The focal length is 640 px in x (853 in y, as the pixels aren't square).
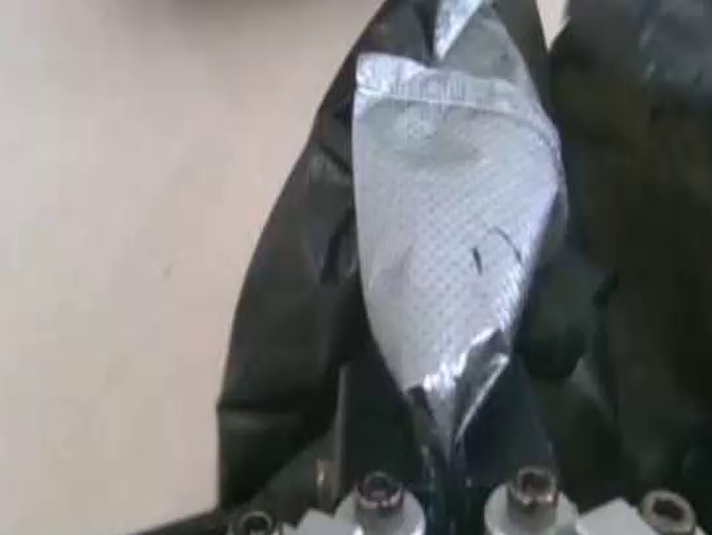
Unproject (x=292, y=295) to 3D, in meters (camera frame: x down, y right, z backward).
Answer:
(0.004, -0.010, -0.107)

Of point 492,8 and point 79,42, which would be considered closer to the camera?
point 492,8

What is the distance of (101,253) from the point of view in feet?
1.40

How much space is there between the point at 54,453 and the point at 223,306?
14.9 centimetres

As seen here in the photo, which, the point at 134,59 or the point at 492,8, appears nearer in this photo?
the point at 492,8

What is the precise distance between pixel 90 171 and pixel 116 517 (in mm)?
234

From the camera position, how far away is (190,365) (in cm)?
48.9

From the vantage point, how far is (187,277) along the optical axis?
1.498 ft

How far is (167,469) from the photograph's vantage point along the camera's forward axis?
0.52 m

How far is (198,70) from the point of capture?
39.9cm

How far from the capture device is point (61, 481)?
0.49 m

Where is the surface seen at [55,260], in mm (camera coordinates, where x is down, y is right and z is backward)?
(-3, -193, -417)

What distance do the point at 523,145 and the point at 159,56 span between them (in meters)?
0.33

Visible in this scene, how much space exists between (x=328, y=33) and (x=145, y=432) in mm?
267

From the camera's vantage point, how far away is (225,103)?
16.32 inches

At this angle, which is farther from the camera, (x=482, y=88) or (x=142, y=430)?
(x=142, y=430)

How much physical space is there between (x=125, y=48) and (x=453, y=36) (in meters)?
0.32

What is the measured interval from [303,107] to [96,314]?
0.18 m

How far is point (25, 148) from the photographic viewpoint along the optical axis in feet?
1.25

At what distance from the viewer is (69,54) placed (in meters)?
0.37

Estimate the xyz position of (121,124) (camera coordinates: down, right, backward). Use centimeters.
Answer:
(-6.5, -14.2, -39.6)
